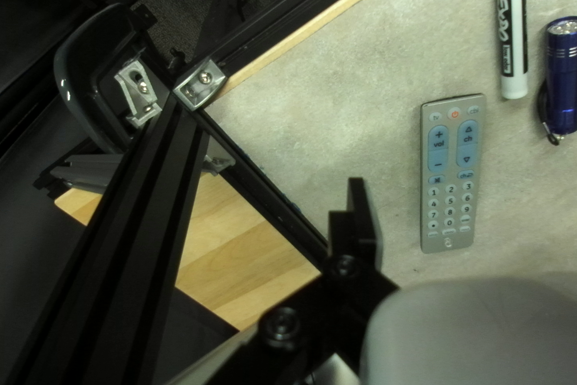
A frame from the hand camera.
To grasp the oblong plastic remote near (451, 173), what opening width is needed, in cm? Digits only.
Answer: 4.8
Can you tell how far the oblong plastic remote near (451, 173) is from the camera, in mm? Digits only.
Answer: 335
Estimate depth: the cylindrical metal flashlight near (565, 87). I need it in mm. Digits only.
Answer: 300
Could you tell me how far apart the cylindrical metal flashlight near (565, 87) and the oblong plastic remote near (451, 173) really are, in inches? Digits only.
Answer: 4.0
